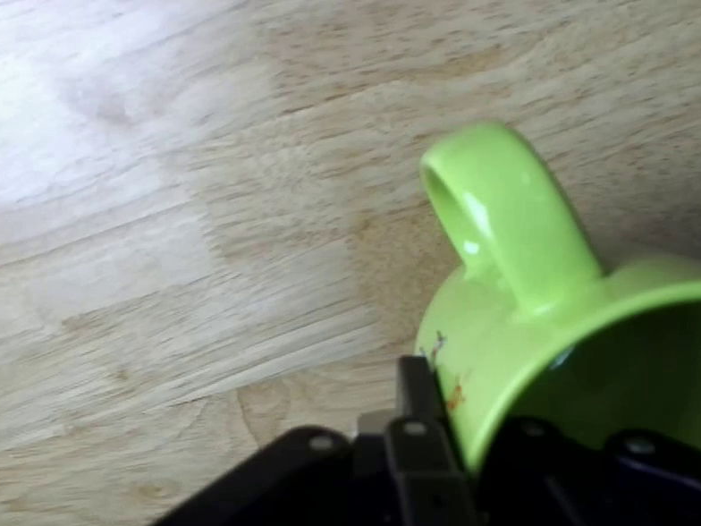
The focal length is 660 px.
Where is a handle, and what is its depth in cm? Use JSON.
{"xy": [500, 204], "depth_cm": 12.9}
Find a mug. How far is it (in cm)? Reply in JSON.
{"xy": [643, 341], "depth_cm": 19.9}
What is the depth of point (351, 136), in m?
0.251
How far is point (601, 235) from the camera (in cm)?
25.9
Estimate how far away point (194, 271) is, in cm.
27.1
